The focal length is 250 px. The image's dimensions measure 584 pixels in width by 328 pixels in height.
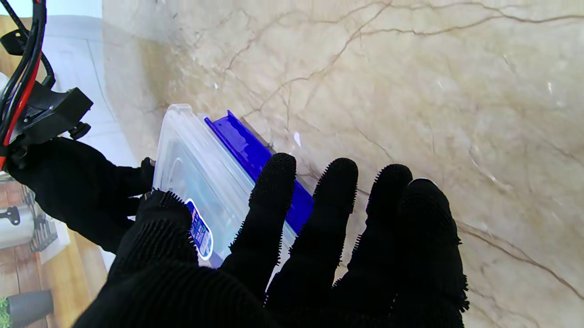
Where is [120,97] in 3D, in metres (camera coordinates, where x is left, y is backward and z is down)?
(0.449, -0.673, -0.203)

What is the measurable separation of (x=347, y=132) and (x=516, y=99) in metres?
0.09

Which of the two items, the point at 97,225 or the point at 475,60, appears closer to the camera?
the point at 475,60

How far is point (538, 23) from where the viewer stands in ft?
0.34

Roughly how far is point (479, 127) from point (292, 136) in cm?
13.6

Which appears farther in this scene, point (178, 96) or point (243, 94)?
point (178, 96)

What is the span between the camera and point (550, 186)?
0.11m

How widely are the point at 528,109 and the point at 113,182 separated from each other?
1.117 feet

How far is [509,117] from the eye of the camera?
4.60 inches

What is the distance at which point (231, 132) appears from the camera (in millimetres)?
239

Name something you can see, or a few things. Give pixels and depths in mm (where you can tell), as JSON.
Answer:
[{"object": "blue latch", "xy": [247, 146], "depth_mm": 233}, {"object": "lid", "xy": [191, 173]}]

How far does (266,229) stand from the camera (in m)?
0.10

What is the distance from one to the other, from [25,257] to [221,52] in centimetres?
48.6

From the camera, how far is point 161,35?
40.6 cm

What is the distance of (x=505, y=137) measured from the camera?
0.12 m

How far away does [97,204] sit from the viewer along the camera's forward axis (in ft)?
0.80

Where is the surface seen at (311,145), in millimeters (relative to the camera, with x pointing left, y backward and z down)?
(-22, -210, -23)

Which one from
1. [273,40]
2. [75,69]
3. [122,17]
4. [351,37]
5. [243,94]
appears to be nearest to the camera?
[351,37]
